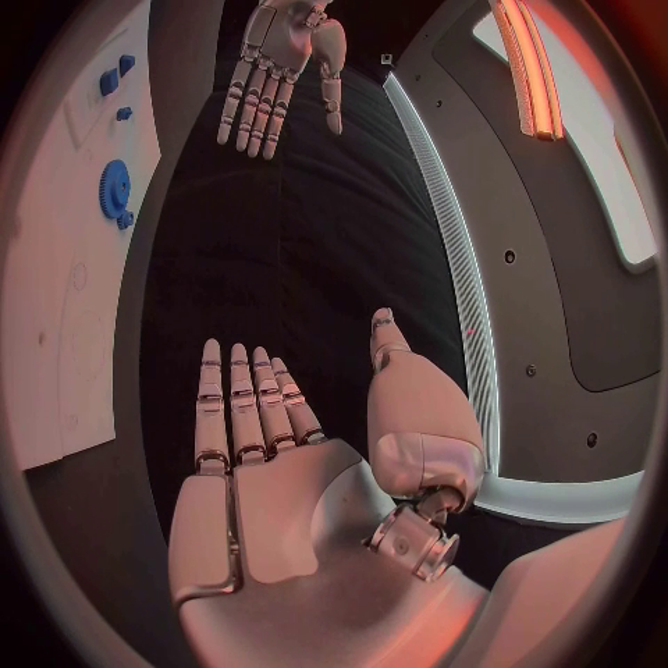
Operator: Where along the depth axis is the spot at pixel (423, 210), counting from the camera? Use inches.
Robot: 49.6 inches
Operator: Where along the depth axis is the spot at pixel (408, 213), counting from the camera? Use inches.
Robot: 44.5 inches
Operator: how far away is the spot at pixel (354, 194) from the camera in this shot
Use inches.
Robot: 36.4 inches
Operator: How far into the scene is the spot at pixel (383, 144), counting from the camera? Use inches.
Robot: 49.2 inches
Operator: Could you estimate how far the spot at pixel (295, 159) is from the camera? Use inches.
Robot: 31.4 inches
Operator: I need to know which is nearer the camera, the spot at pixel (198, 341) or the spot at pixel (369, 192).
Robot: The spot at pixel (198, 341)
